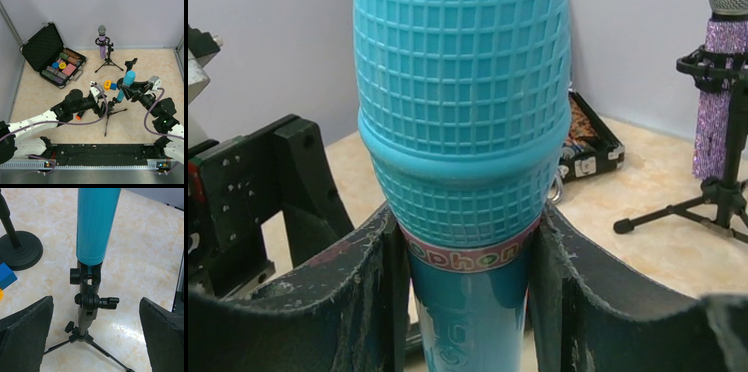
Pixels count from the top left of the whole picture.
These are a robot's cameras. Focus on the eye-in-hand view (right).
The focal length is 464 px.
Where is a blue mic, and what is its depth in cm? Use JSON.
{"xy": [459, 62], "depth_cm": 7.1}
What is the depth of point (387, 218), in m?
0.114
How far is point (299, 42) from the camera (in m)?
0.792
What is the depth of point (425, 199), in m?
0.088
